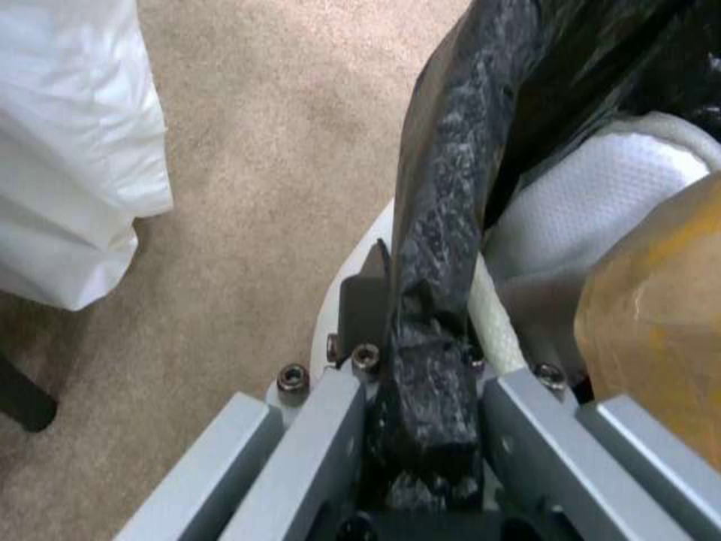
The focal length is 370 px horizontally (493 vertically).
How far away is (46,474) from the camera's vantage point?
322 mm

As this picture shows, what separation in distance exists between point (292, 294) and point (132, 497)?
0.725ft

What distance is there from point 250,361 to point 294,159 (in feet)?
0.768

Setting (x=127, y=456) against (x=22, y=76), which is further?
(x=127, y=456)

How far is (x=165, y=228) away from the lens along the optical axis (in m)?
0.439

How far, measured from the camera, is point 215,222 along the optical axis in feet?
1.516

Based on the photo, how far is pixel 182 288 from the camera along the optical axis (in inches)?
16.53

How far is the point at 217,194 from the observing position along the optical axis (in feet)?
1.568

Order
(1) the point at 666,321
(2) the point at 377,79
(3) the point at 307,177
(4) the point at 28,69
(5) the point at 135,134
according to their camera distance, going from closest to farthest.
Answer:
(1) the point at 666,321
(4) the point at 28,69
(5) the point at 135,134
(3) the point at 307,177
(2) the point at 377,79

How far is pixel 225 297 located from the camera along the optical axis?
16.99 inches

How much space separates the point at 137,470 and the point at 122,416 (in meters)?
0.043

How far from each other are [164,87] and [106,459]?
0.365 m

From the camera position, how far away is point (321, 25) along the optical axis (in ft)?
2.192

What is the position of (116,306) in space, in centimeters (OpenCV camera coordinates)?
(-26.0, 3.0, 39.1)

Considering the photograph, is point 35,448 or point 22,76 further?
point 35,448

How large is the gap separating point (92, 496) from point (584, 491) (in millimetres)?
404

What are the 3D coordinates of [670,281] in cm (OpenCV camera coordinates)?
(9.3, 0.3, 10.9)

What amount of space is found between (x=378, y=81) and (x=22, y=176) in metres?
0.534

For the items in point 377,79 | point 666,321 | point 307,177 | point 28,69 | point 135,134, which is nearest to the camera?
point 666,321

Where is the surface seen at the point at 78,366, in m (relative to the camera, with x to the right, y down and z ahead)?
(-0.277, 0.072, 0.359)

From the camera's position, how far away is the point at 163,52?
52.9 cm

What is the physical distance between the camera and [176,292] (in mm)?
416

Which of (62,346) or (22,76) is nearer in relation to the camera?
(22,76)
